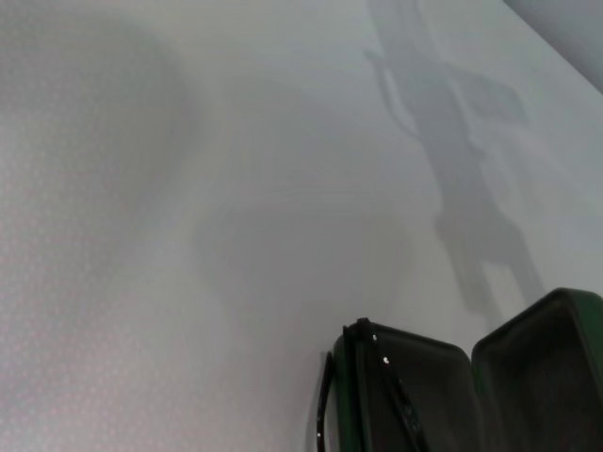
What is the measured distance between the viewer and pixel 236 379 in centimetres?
20.1

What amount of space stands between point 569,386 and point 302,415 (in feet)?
0.314

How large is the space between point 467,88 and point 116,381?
1.102 feet

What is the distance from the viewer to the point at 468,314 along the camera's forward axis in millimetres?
294

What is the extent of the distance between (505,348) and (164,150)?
0.162 meters

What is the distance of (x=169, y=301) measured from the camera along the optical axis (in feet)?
0.659

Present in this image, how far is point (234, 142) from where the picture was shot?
0.256 metres

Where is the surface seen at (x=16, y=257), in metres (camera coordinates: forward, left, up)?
(0.178, 0.090, -0.009)

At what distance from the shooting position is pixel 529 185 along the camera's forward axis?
1.315ft

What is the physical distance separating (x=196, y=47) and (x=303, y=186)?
0.084 meters

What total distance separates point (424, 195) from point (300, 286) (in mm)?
117

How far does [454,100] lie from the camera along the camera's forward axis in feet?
1.314

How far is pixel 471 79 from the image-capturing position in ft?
1.416

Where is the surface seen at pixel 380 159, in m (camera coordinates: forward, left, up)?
(0.315, -0.040, 0.038)

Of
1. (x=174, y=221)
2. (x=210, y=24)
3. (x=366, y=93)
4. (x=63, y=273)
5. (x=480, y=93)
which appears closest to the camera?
(x=63, y=273)

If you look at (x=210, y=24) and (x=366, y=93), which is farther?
(x=366, y=93)

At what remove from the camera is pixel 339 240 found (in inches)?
10.45

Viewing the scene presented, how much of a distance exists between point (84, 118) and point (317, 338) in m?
0.124

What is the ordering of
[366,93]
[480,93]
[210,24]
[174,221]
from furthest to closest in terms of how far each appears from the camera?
[480,93] → [366,93] → [210,24] → [174,221]

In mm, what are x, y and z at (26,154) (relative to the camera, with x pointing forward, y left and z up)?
(196, 96, 25)

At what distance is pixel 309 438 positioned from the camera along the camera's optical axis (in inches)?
8.17

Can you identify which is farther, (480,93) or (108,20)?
(480,93)

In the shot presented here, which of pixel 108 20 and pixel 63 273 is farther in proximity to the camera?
pixel 108 20
